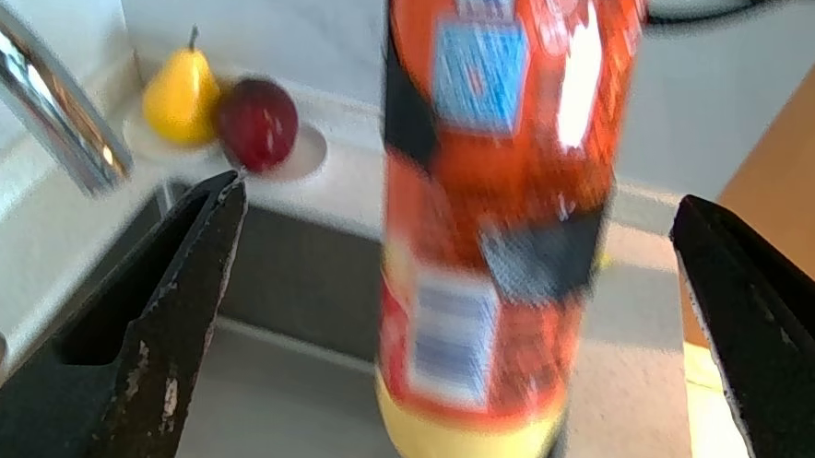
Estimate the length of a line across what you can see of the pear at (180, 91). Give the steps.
Actual size: about 7.1 cm
Endpoints: (143, 106), (215, 79)
Size in pixels = sqrt((215 - 143)^2 + (106 - 79)^2) = 77 px
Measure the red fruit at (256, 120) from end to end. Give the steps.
Actual size: about 8.1 cm
Endpoints: (237, 83), (278, 164)
Size in pixels = sqrt((278 - 237)^2 + (164 - 83)^2) = 91 px
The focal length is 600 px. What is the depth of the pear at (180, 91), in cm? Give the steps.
Distance from the camera = focal length * actual size / size in pixels = 600 * 7.1 / 77 = 55.3 cm
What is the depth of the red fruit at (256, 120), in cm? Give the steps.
Distance from the camera = focal length * actual size / size in pixels = 600 * 8.1 / 91 = 53.4 cm
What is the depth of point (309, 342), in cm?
67.8
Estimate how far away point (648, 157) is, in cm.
54.6
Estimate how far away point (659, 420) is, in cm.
46.6
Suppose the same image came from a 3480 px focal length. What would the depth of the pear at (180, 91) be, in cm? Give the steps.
Distance from the camera = focal length * actual size / size in pixels = 3480 * 7.1 / 77 = 320.9 cm
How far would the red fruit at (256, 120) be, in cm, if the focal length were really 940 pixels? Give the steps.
Distance from the camera = focal length * actual size / size in pixels = 940 * 8.1 / 91 = 83.7 cm
